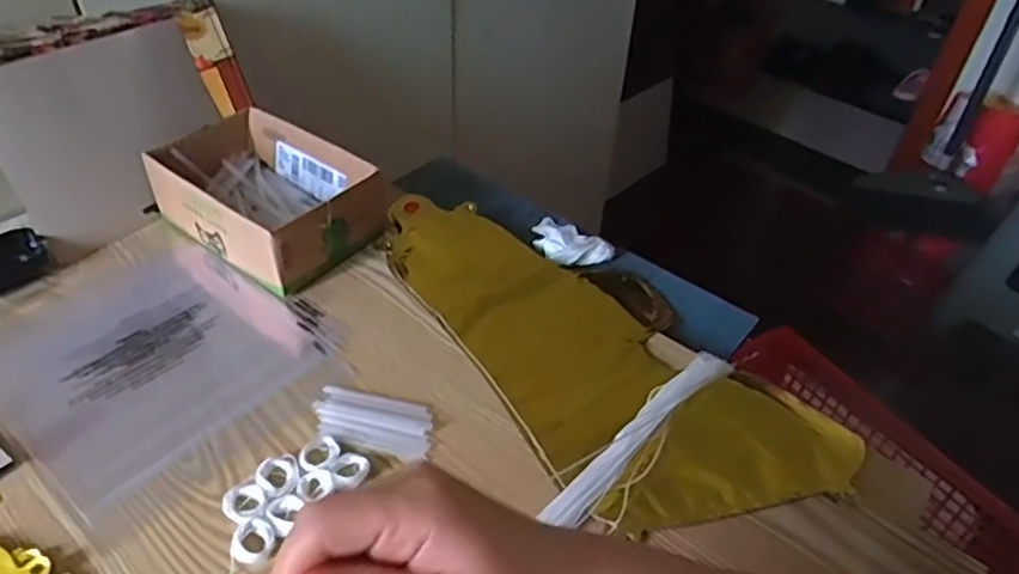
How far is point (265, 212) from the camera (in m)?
0.609
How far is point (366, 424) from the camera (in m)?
0.489
